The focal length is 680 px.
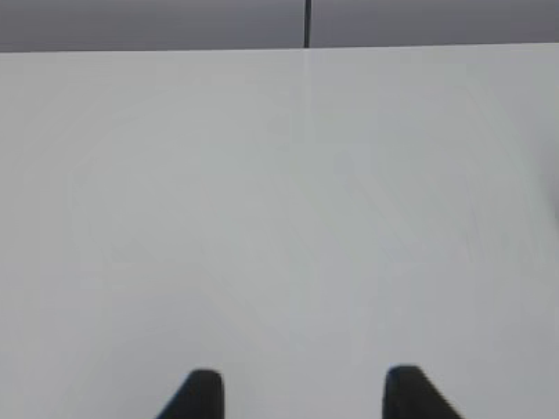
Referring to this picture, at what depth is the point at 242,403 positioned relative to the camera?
412mm

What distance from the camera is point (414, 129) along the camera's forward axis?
62.0 cm

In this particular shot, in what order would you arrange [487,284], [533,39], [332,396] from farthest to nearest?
[533,39]
[487,284]
[332,396]

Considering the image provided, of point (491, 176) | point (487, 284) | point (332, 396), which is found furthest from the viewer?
point (491, 176)

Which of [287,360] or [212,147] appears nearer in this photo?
[287,360]

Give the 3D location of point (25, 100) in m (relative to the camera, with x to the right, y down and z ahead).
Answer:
(-0.242, -0.104, 0.658)

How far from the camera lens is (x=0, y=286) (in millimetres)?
484

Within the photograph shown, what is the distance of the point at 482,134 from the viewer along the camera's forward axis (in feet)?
2.01

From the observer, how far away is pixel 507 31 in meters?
0.82

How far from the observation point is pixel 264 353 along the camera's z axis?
439mm

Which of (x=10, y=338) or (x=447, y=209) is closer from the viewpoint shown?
(x=10, y=338)

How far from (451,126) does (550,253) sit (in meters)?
0.17

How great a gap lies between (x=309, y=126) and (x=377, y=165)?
8.0cm

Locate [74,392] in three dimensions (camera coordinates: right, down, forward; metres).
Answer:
(-0.126, 0.112, 0.420)

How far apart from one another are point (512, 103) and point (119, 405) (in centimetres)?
45.7

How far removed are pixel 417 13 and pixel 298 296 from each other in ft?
1.51

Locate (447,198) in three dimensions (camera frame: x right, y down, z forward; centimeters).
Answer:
(13.6, -0.9, 54.9)

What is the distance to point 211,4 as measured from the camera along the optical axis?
0.79 m

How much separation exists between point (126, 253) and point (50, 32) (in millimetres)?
417

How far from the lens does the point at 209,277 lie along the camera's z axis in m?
0.49

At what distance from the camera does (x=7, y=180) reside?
1.868ft

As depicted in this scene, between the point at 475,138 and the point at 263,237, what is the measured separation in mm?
225

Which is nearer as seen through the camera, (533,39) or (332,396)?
(332,396)
